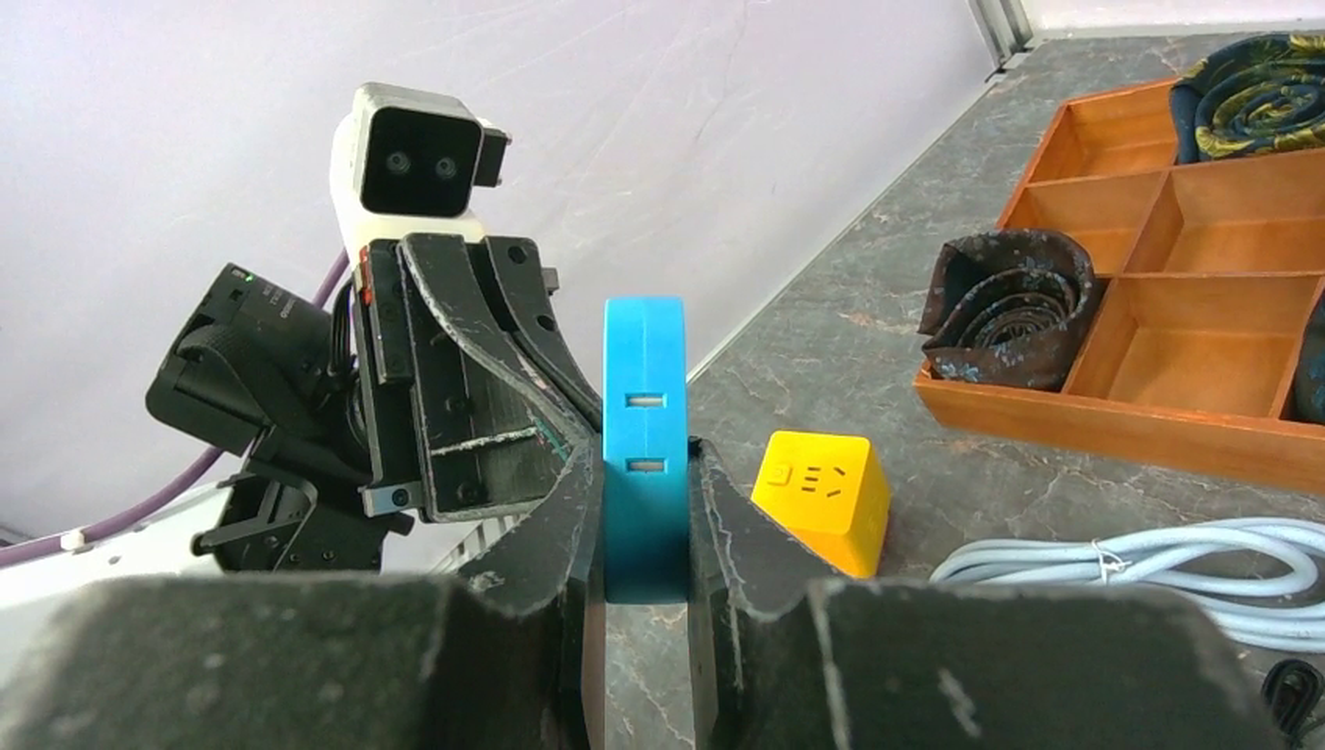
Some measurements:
Q1. Under the rule 'ignore the yellow cube near (821, 485) unless it is the nearer of it and the blue adapter block near (646, 433) to the lens', is the yellow cube near (821, 485) ignored?
A1. yes

Q2. Suppose scene points in front of the lens get negative z values. Which object's z is the minimum of the two, the blue adapter block near (646, 433) or the yellow cube near (821, 485)?
A2. the yellow cube

